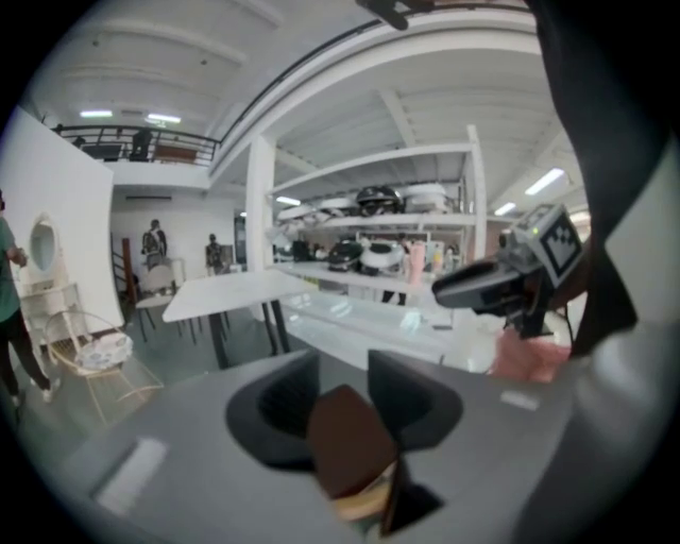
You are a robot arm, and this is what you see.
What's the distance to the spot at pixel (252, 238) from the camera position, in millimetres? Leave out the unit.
1676
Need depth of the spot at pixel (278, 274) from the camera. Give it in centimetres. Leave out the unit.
111.7
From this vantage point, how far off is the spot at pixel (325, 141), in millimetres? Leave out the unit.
2082
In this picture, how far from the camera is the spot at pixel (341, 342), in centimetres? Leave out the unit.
169.9
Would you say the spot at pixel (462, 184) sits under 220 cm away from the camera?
Yes.
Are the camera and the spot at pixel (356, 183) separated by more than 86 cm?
Yes.
